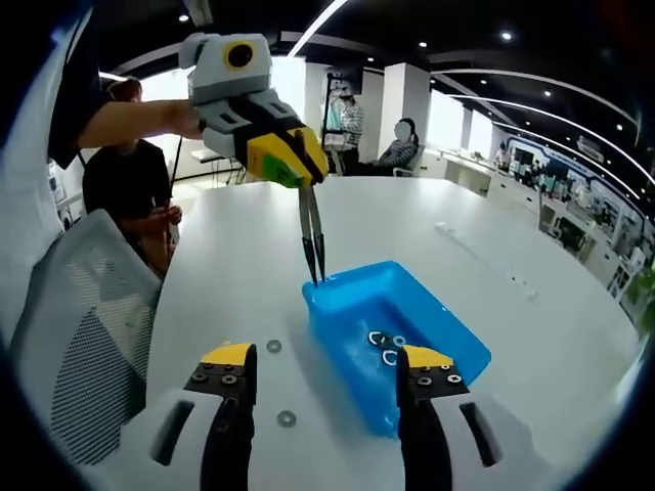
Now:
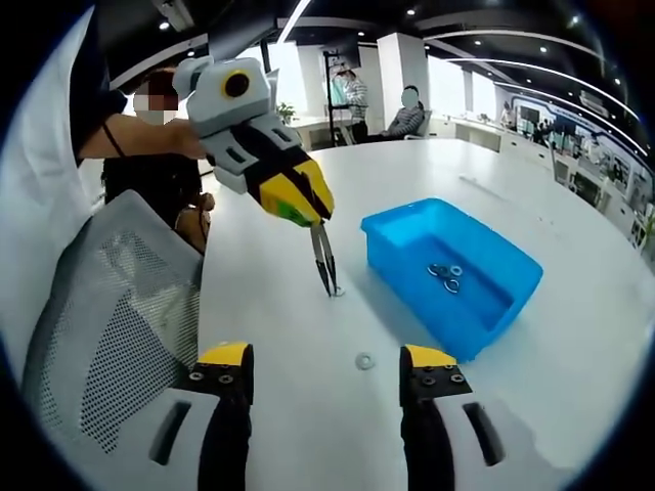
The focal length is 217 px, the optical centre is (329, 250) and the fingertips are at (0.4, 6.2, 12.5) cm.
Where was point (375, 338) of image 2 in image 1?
[299, 398]
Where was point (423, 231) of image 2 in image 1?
[374, 294]
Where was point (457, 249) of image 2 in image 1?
[408, 315]
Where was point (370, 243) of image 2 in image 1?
[311, 309]
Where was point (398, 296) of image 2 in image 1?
[329, 362]
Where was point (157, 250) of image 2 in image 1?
[120, 270]
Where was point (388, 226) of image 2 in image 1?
[333, 292]
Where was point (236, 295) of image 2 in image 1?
[185, 331]
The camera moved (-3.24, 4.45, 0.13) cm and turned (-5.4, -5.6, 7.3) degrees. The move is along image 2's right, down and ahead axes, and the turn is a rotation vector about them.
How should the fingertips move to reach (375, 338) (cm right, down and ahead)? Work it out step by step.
Same point in image 1: (299, 398)
Lens distortion: too large to triangulate
Estimated depth ≈ 16.9 cm
Right of the camera ≈ 3.8 cm
Down from the camera ≈ 7.4 cm
From the fingertips = (right, down, depth) - fingertips = (3.8, 7.4, 16.9) - (0.4, 6.2, 12.5) = (3.4, 1.2, 4.4) cm
Between the fingers? no
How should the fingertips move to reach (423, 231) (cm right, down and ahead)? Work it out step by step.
Same point in image 1: (374, 294)
Lens distortion: too large to triangulate
Estimated depth ≈ 26.2 cm
Right of the camera ≈ 12.2 cm
Down from the camera ≈ -2.4 cm
From the fingertips = (right, down, depth) - fingertips = (12.2, -2.4, 26.2) - (0.4, 6.2, 12.5) = (11.8, -8.6, 13.7) cm
Between the fingers? no
